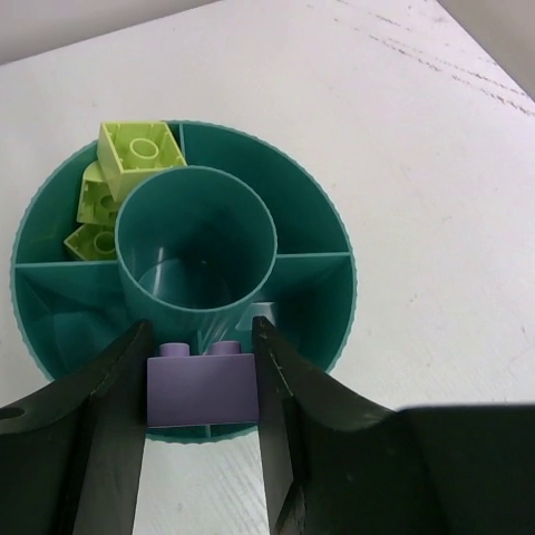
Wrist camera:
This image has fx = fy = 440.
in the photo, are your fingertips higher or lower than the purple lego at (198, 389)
Higher.
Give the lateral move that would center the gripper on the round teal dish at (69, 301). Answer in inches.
Left: 2.7 in.
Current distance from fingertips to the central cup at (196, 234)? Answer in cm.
~8.2 cm.
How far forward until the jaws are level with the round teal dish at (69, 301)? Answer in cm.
~4.6 cm.
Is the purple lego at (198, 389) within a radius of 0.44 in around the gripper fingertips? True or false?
False.
